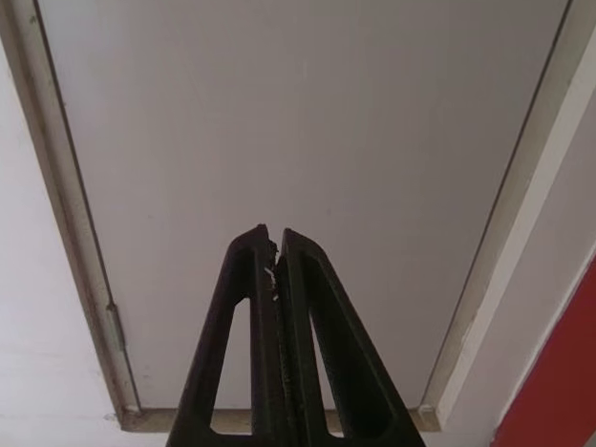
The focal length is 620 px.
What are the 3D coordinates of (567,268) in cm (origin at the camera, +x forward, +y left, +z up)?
(84.7, -34.1, -6.1)

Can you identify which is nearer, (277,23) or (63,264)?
(277,23)

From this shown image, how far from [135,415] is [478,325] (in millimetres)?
604

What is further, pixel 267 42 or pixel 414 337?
pixel 414 337

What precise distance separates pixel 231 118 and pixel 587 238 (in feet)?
1.51

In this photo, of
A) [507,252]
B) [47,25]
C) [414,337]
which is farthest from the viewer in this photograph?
[414,337]

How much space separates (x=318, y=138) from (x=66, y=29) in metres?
0.30

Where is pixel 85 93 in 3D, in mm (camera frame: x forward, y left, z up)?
(682, 237, 145)

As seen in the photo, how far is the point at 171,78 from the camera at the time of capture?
67.7 cm

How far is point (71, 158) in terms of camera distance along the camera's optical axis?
2.408 feet

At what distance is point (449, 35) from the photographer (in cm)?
67.1

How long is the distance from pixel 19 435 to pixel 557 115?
3.276ft

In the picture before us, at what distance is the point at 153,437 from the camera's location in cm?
107.5

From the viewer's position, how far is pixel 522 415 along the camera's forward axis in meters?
0.99

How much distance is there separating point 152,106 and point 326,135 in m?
0.20

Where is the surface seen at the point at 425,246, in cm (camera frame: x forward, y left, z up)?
(85.8, -16.5, -3.3)

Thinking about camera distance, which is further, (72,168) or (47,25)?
(72,168)

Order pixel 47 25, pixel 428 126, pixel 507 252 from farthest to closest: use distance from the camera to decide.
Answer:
pixel 507 252 > pixel 428 126 > pixel 47 25

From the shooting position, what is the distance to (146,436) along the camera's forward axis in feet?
3.54

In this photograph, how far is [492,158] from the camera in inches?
30.44

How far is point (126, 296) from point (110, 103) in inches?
12.49

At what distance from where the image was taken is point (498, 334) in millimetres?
933

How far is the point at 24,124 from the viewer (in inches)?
26.15
